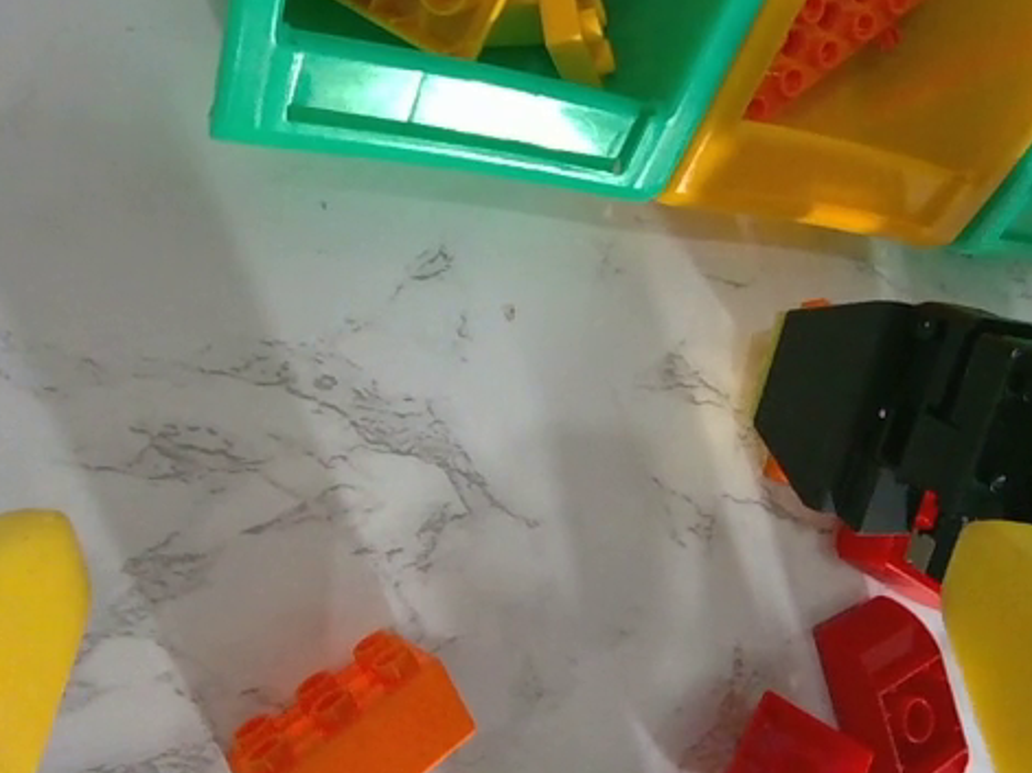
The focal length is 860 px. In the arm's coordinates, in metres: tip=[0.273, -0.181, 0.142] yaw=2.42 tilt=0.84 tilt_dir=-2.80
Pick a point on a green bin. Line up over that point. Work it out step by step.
Green bin: pixel (467, 121)
Where the gripper would land: (261, 506)
Gap right in the picture ≈ 0.036 m
Gap up in the picture ≈ 0.093 m
Picture right, in the arm's axes = (cos(yaw), sin(yaw)) = (cos(2.42), sin(2.42)) = (-0.751, 0.661)
Picture up, in the arm's axes = (-sin(yaw), cos(yaw)) = (-0.661, -0.751)
Move = gap right × picture right + gap up × picture up = 0.036 × (-0.751, 0.661) + 0.093 × (-0.661, -0.751) = (-0.089, -0.046) m
Target = tip + move = (0.273, -0.181) + (-0.089, -0.046) = (0.184, -0.227) m
Distance to move = √((-0.089)² + (-0.046)²) = 0.100 m
Lined up before moving (within 0.02 m)? 0.100 ≥ 0.02, so no
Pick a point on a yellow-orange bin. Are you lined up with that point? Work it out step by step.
Yellow-orange bin: pixel (838, 191)
Where the gripper would land: (261, 506)
Gap right in the picture ≈ 0.159 m
Gap up in the picture ≈ 0.093 m
Picture right, in the arm's axes = (cos(yaw), sin(yaw)) = (cos(2.42), sin(2.42)) = (-0.751, 0.661)
Picture up, in the arm's axes = (-sin(yaw), cos(yaw)) = (-0.661, -0.751)
Move = gap right × picture right + gap up × picture up = 0.159 × (-0.751, 0.661) + 0.093 × (-0.661, -0.751) = (-0.181, 0.035) m
Target = tip + move = (0.273, -0.181) + (-0.181, 0.035) = (0.092, -0.146) m
Distance to move = √((-0.181)² + 0.035²) = 0.184 m
Lined up (within 0.02 m)? 0.184 ≥ 0.02, so no
